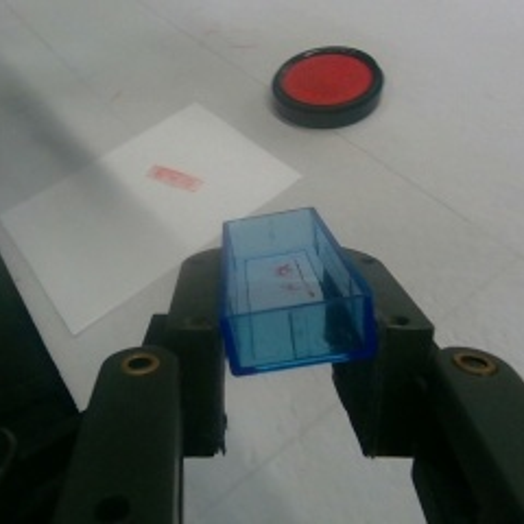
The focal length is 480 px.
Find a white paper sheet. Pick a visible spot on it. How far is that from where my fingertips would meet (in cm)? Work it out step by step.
Where the fingertips would meet: at (272, 288), depth: about 11.2 cm
White paper sheet: at (145, 206), depth: about 27.2 cm
Ahead = object depth - fingertip depth = 27.2 - 11.2 = 16.0 cm
Right of the fingertips: about -6.0 cm
Down from the fingertips: about -3.8 cm
Total distance = sqrt(ahead^2 + right^2 + down^2) = sqrt(16.0^2 + (-6.0)^2 + (-3.8)^2) = 17.5 cm
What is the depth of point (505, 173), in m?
0.249
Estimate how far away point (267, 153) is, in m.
0.283
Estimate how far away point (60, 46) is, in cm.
39.2
